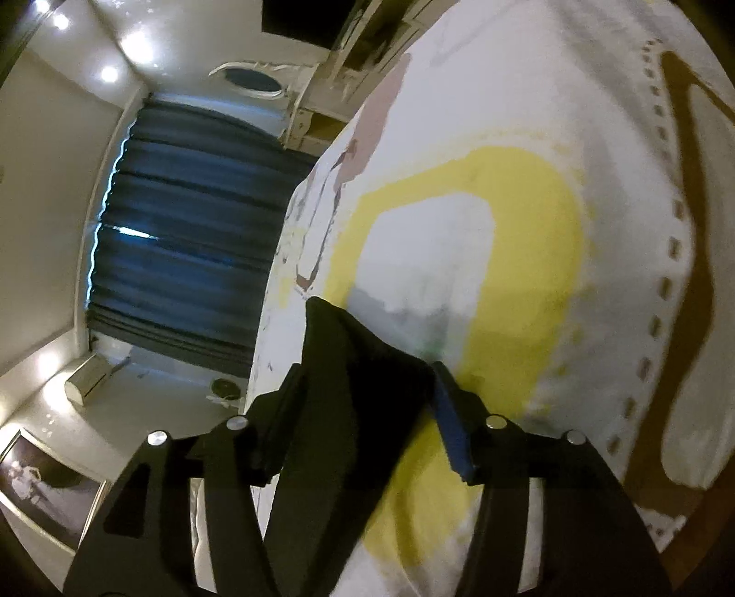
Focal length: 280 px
### What's the range from the camera to pixel <201, 418>?
231 centimeters.

### the depth at pixel <297, 124>?
204 centimeters.

### Need depth of pixel <206, 282> from the camera.
278 centimeters.

### Find the depth of pixel <241, 135>.
261 centimeters.

### Report the depth value at pixel <224, 132>.
252 centimeters.

